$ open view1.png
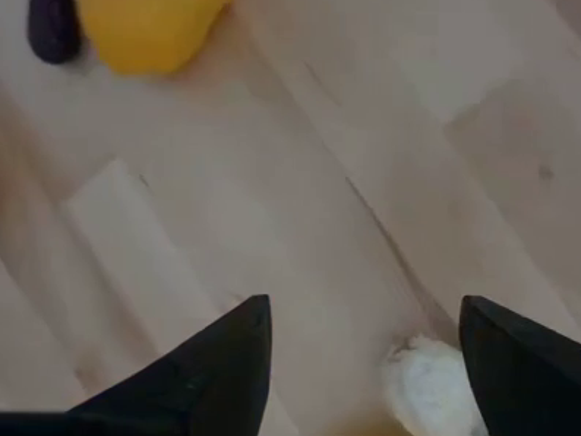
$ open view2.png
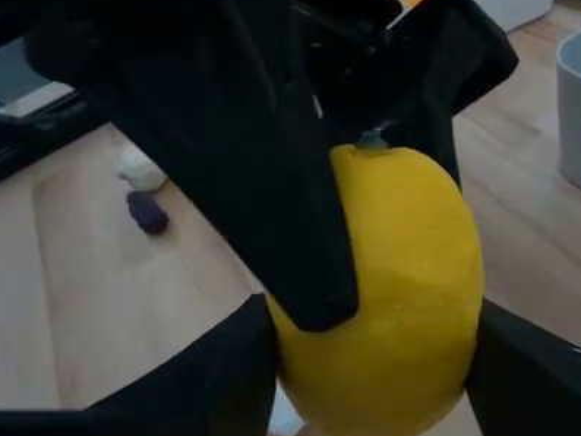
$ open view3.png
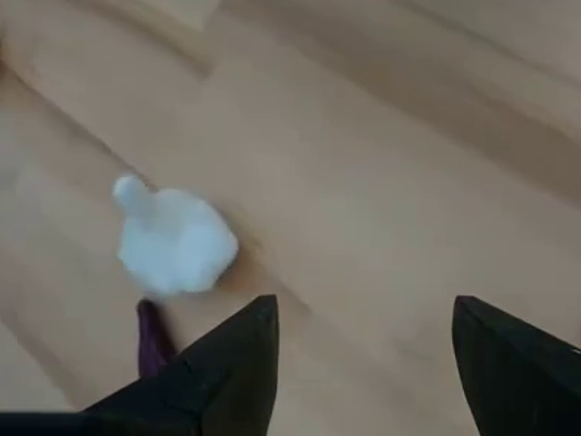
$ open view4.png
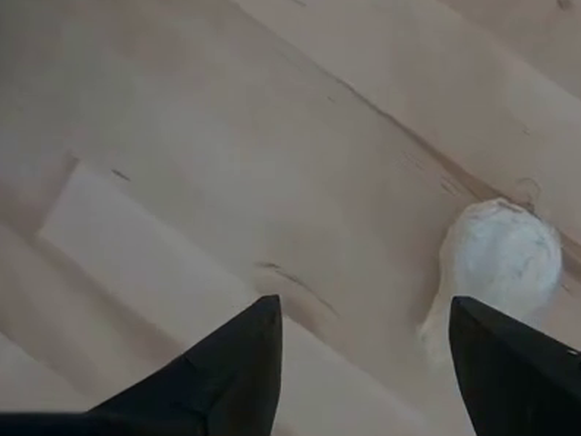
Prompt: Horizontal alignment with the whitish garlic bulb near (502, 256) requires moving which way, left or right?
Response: Right.

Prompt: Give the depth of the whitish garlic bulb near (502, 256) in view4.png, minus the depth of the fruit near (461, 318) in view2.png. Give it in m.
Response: 0.073 m.

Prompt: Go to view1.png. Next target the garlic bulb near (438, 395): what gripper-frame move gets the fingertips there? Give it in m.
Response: Right 0.034 m, down 0.072 m, forward 0.060 m.

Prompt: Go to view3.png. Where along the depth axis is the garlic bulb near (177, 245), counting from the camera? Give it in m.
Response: 0.233 m.

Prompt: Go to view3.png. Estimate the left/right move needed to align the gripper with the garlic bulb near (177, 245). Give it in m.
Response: Left 0.083 m.

